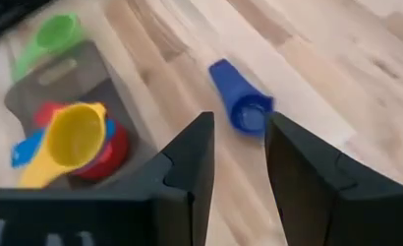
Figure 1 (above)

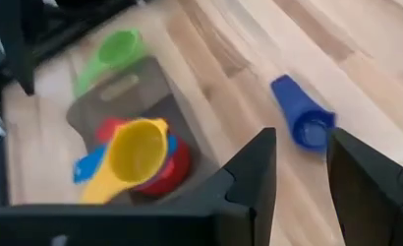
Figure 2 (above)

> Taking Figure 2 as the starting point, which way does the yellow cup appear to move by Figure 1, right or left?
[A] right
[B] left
[B]
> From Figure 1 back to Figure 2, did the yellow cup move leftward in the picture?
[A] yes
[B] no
[B]
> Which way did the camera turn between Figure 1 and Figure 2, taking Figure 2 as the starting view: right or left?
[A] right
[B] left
[A]
